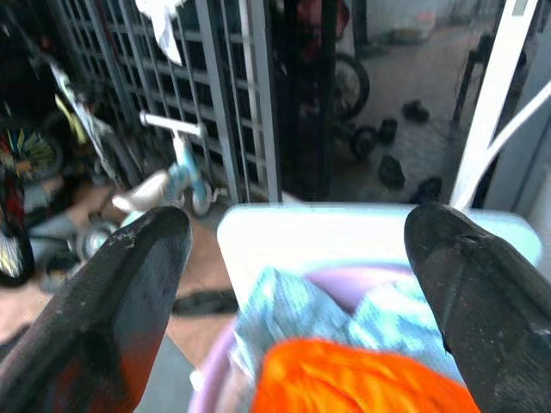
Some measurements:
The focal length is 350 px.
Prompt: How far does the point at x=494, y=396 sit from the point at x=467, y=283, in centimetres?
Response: 2.1 cm

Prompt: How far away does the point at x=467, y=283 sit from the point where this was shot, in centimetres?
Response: 7.2 cm

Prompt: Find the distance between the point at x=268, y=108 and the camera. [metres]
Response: 1.087 m

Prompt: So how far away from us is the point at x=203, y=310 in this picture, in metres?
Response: 1.085 m

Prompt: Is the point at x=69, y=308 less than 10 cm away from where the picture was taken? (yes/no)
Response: yes

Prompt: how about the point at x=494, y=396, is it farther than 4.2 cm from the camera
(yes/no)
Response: yes

